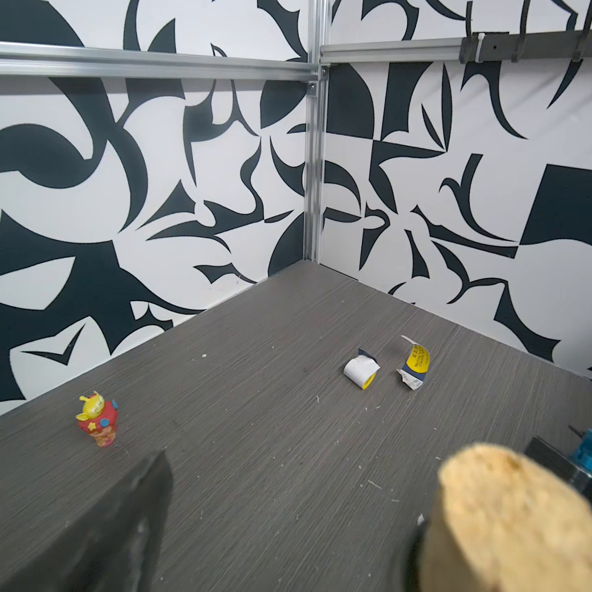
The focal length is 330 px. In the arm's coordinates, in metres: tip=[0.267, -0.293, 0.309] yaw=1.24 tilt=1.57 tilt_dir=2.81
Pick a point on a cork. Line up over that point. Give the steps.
Cork: pixel (524, 518)
Spot straight below the gripper: below the image
Error right in the image ≈ 0.047 m
Error up in the image ≈ -0.021 m (as if seen from straight overhead; perspective puts the point's pixel above the landing spot)
Image right, in the arm's axes = (cos(yaw), sin(yaw)) = (cos(1.24), sin(1.24)) = (0.325, 0.946)
Image up, in the arm's axes = (-sin(yaw), cos(yaw)) = (-0.946, 0.325)
Move = error right * image right + error up * image up = 0.047 * (0.325, 0.946) + (-0.021) * (-0.946, 0.325) = (0.035, 0.038) m
Target = tip + move = (0.267, -0.293) + (0.035, 0.038) = (0.302, -0.255) m
Length of the move = sqrt(0.035^2 + 0.038^2) = 0.052 m
Lined up to begin with (within 0.02 m)? 0.052 >= 0.02, so no
